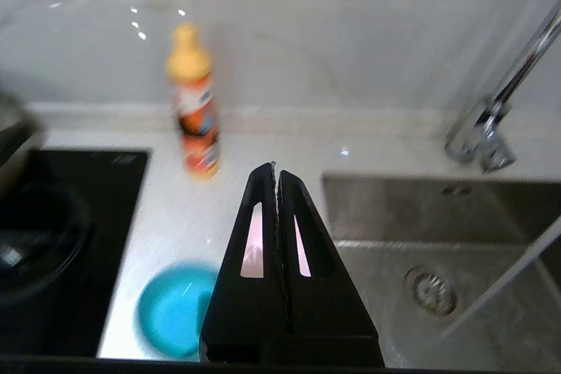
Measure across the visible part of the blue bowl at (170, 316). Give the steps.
True size ≈ 10.4 cm
Endpoints: (161, 352), (184, 264)
Apparent size = √((184 - 161)² + (352 - 264)²) = 91 px
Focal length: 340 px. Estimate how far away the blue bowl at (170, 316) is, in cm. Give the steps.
Depth = focal length · true size / apparent size = 340 · 10.4 / 91 = 38.9 cm
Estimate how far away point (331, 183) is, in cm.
59.1
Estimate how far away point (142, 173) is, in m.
0.566
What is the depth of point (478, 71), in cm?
55.1
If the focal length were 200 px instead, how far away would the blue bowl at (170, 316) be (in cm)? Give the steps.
Depth = focal length · true size / apparent size = 200 · 10.4 / 91 = 22.9 cm
